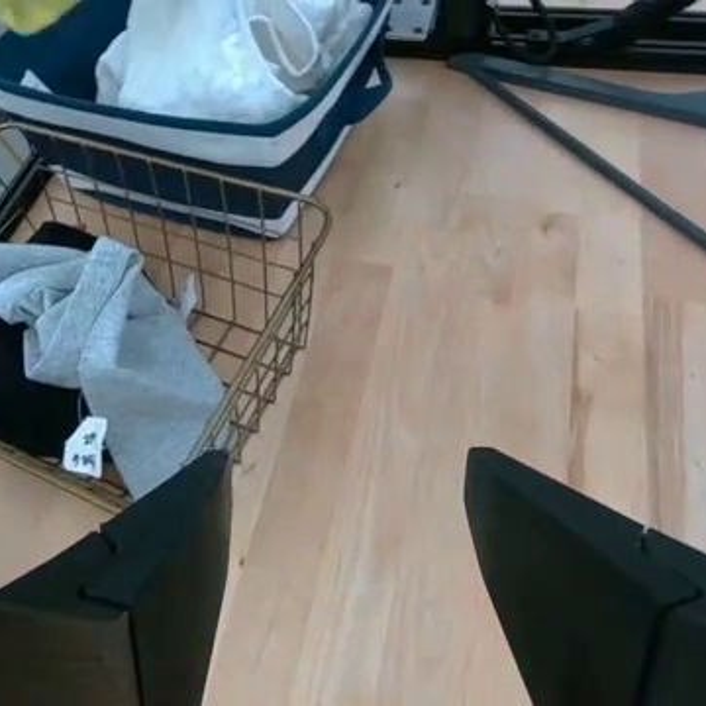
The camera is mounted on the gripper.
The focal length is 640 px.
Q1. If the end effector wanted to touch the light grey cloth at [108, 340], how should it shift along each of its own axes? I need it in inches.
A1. 4.4 inches left, 2.3 inches down, 9.8 inches forward

